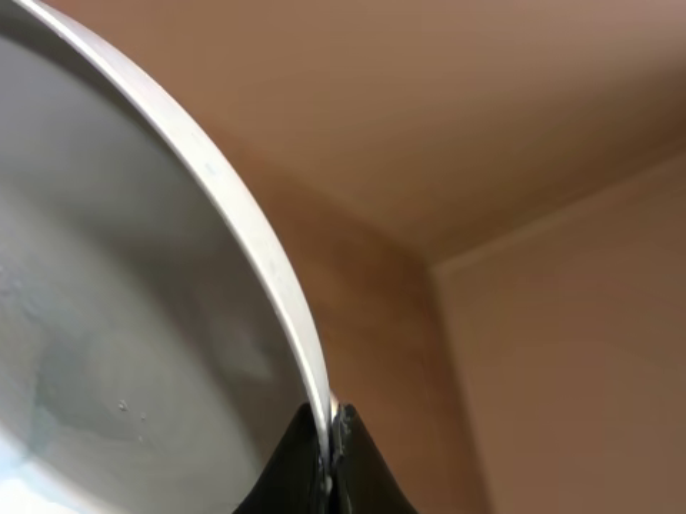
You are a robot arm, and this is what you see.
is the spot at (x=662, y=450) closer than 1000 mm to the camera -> Yes.
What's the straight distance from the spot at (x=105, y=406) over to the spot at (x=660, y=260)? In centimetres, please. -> 76.3 cm.
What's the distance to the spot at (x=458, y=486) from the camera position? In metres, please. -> 0.672 m.
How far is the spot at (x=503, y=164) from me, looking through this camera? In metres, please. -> 0.704 m.
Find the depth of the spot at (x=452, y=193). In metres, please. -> 0.746 m.
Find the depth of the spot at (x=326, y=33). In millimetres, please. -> 478 mm.
